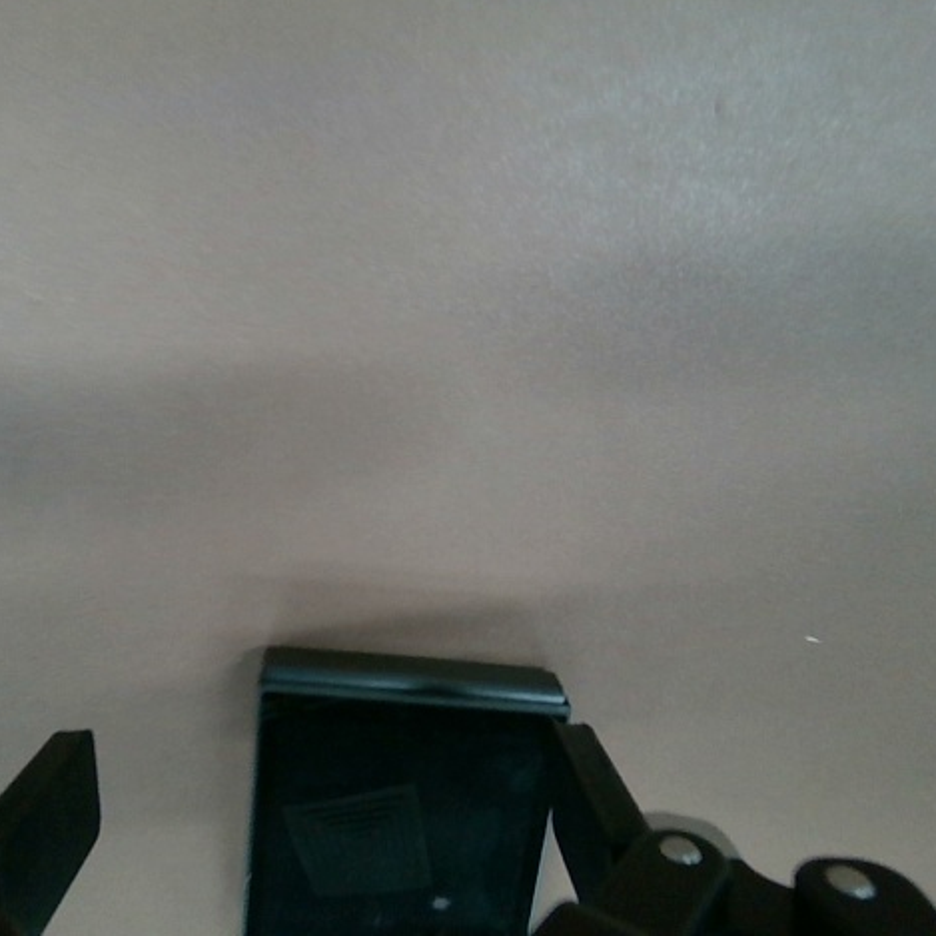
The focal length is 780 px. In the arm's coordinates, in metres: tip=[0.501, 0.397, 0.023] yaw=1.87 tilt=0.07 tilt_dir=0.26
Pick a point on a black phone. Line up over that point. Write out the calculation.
Black phone: pixel (404, 795)
Spot straight below the gripper: (325, 741)
Error right in the image ≈ 0.016 m
Error up in the image ≈ -0.011 m
Image right, in the arm's axes = (cos(yaw), sin(yaw)) = (cos(1.87), sin(1.87)) = (-0.295, 0.956)
Image up, in the arm's axes = (-sin(yaw), cos(yaw)) = (-0.956, -0.295)
Move = error right × image right + error up × image up = 0.016 × (-0.295, 0.956) + (-0.011) × (-0.956, -0.295) = (0.006, 0.019) m
New position = tip + move = (0.501, 0.397) + (0.006, 0.019) = (0.507, 0.416) m
Distance to move = √(0.006² + 0.019²) = 0.01992 m
Lined up before the move (within 0.02 m)? 0.01992 < 0.02, so yes
